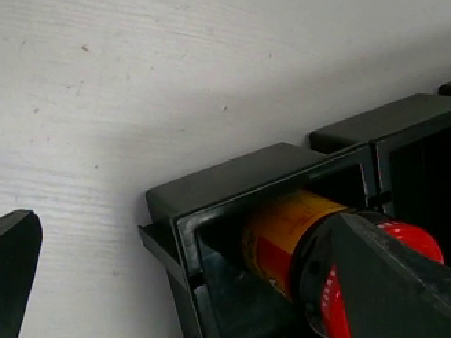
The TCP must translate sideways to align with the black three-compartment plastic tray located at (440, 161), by 0.182 m right.
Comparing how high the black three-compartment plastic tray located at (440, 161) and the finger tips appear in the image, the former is higher.
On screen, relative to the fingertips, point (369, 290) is lower.
